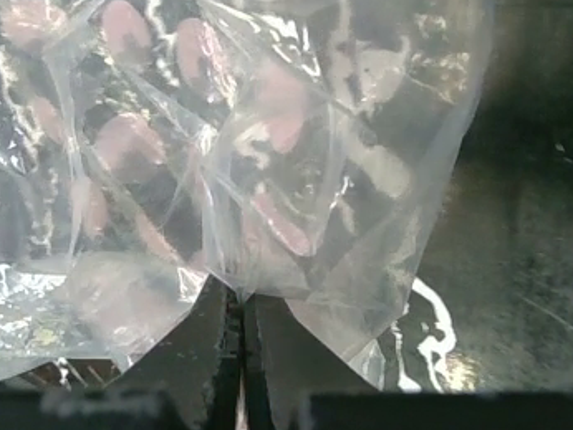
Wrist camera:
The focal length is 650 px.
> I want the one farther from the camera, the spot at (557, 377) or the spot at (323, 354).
the spot at (557, 377)
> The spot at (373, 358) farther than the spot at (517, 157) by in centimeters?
roughly 5.5cm
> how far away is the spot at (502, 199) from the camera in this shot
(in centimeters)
roughly 16.0cm
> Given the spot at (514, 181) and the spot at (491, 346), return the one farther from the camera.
the spot at (491, 346)
